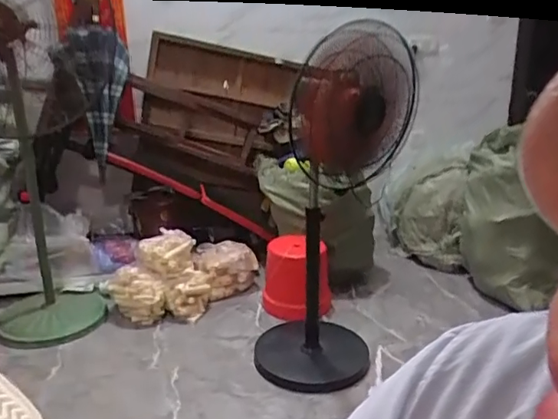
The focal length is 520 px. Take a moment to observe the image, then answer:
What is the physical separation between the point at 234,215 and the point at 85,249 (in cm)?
75.8

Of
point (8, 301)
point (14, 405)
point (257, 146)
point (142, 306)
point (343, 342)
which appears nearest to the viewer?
point (14, 405)

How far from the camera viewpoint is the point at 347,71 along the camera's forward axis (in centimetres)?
146.1

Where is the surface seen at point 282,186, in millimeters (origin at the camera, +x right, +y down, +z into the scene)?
(16, -106, 2441)

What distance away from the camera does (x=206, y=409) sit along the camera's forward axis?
1677 mm

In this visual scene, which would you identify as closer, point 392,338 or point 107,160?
point 392,338

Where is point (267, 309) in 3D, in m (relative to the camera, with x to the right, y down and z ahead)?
(-0.051, 0.432, 2.252)

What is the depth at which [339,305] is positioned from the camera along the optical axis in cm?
232.5

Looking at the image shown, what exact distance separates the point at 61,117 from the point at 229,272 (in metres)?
0.97

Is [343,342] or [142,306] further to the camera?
[142,306]

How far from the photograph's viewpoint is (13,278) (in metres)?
2.37

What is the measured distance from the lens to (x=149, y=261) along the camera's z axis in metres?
2.26

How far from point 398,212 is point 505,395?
2675 millimetres

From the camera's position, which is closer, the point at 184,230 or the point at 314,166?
the point at 314,166

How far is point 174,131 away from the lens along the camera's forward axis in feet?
8.97

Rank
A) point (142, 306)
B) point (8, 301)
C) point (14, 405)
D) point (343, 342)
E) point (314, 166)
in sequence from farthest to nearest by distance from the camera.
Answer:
1. point (8, 301)
2. point (142, 306)
3. point (343, 342)
4. point (314, 166)
5. point (14, 405)

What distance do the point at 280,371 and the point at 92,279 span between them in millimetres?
1158

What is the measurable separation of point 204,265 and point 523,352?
7.285ft

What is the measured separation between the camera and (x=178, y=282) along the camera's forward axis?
2.25 meters

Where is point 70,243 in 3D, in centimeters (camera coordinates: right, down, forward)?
(-97.4, 16.0, 243.8)

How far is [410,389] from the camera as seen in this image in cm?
26.7

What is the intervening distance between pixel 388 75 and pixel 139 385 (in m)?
1.28

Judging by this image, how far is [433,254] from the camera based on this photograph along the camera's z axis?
2747 millimetres
